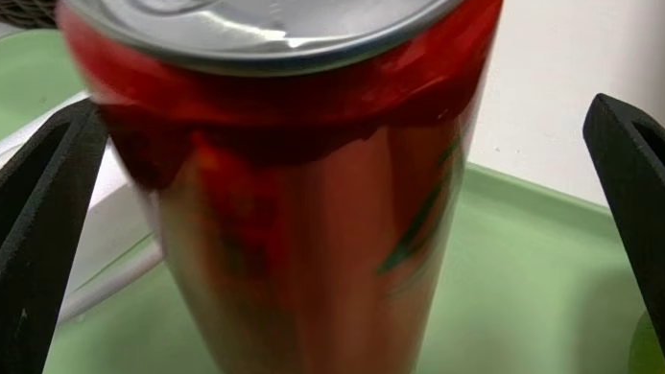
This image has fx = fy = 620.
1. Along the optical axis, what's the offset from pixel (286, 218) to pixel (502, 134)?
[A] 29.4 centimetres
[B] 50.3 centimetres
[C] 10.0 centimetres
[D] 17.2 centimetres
D
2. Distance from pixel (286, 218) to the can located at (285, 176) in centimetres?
0.8 centimetres
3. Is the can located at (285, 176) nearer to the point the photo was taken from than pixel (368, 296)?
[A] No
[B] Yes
B
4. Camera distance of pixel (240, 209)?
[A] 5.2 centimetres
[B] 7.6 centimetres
B
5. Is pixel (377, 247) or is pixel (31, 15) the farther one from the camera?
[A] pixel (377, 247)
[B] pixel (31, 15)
B
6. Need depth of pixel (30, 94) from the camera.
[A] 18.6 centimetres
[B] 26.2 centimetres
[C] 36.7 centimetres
B
